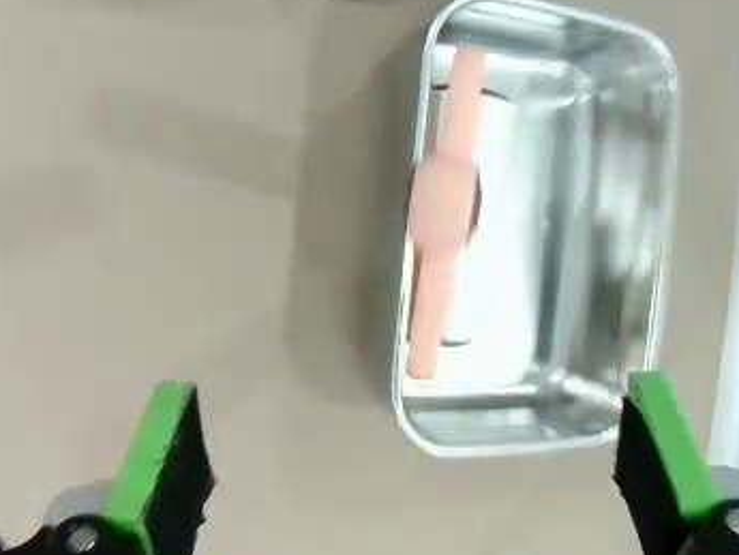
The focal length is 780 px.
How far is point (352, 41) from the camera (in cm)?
33.4
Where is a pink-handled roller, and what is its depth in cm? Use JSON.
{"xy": [448, 178], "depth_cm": 28.1}
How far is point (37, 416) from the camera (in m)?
0.28
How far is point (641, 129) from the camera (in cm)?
34.7
